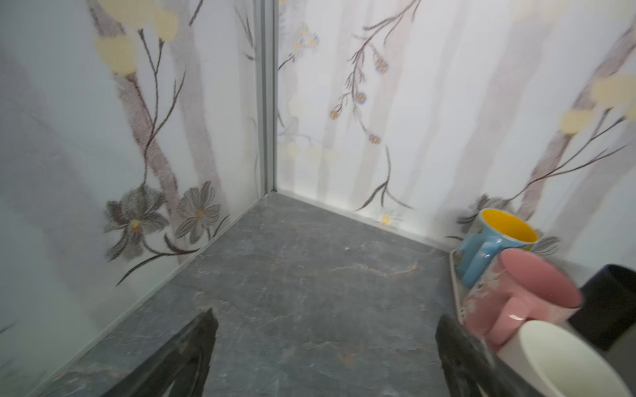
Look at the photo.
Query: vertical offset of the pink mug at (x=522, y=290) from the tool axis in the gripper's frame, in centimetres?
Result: 11.5 cm down
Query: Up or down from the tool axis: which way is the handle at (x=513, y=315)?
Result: down
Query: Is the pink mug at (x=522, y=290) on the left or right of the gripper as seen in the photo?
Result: right
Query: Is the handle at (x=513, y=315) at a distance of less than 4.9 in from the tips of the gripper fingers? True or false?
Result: false
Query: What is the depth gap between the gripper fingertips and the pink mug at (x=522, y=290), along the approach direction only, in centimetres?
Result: approximately 11.6 cm
